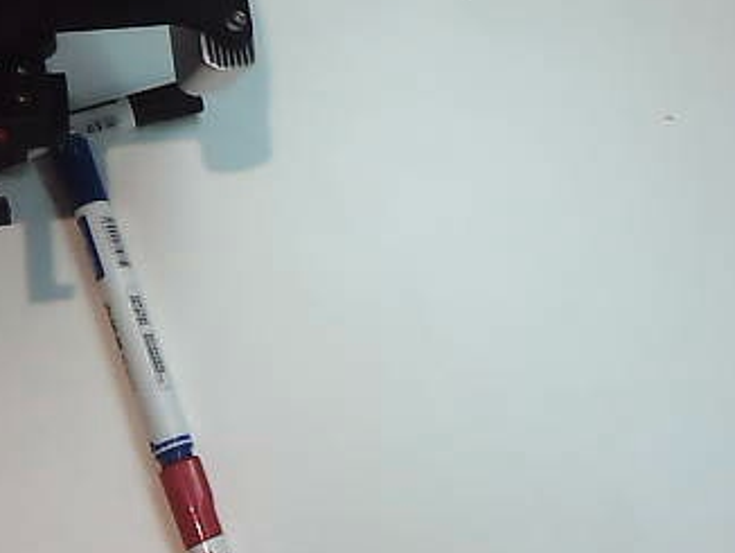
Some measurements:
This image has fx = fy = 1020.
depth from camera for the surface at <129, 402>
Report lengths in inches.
around 16.4 inches
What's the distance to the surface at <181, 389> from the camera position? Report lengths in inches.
around 16.7 inches
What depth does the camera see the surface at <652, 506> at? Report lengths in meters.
around 0.446 meters
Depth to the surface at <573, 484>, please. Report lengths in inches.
around 17.4 inches
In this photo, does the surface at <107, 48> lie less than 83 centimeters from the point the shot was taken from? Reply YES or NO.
YES
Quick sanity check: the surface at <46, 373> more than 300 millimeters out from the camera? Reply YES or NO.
YES
